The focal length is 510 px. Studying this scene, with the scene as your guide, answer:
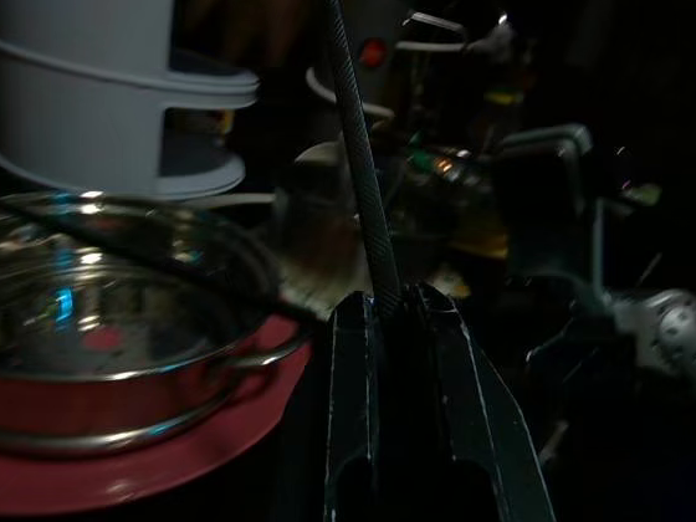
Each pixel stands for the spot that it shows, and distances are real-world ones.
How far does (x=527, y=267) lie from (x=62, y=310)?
0.248 metres

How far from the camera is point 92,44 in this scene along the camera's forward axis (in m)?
0.366

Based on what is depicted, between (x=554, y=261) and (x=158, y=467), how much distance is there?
8.24 inches

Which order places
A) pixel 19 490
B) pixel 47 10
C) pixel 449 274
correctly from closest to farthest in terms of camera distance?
pixel 19 490, pixel 47 10, pixel 449 274

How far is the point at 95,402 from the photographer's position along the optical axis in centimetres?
18.8

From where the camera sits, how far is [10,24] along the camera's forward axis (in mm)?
372

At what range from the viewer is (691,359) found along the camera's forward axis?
302mm

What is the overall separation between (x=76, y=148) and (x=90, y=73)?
60 millimetres

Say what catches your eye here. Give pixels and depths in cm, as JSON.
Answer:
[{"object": "steel bowl", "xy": [96, 320], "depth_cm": 26.7}, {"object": "pink plate", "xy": [82, 471], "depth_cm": 19.1}, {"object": "thin ribbed black rod", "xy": [351, 134], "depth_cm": 10.5}]

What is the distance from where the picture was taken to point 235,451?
0.217 metres

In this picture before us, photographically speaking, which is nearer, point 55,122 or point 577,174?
point 577,174

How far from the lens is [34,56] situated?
368 mm

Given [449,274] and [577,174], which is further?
[449,274]

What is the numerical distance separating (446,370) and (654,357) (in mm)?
287

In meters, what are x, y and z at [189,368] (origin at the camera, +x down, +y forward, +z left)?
(0.043, 0.205, 0.064)

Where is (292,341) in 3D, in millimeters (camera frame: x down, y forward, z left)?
(37, 236, 26)

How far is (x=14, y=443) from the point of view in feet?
0.612

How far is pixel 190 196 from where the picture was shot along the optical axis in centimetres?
45.3
